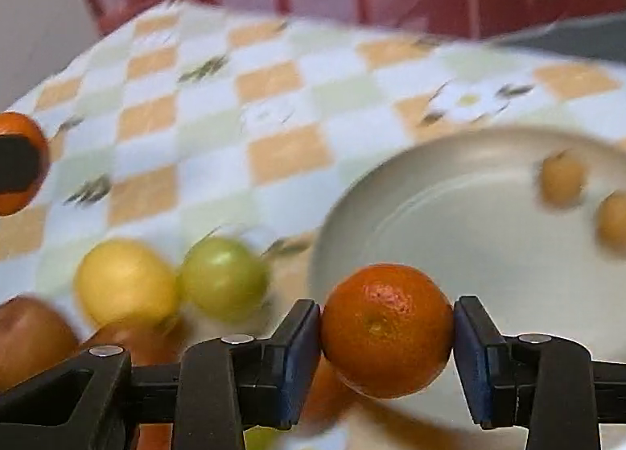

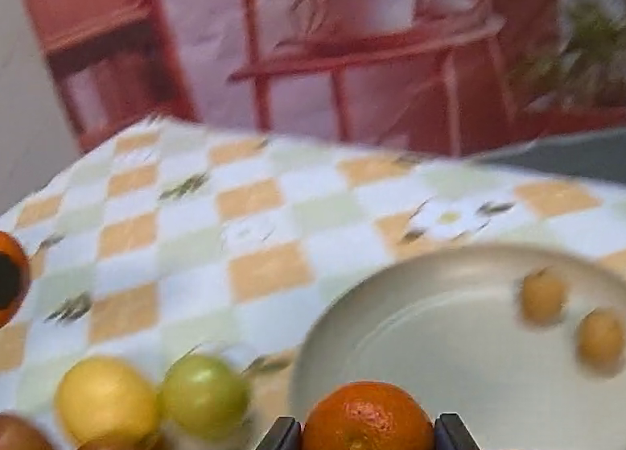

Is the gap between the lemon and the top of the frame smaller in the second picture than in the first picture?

no

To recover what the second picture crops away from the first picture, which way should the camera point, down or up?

down

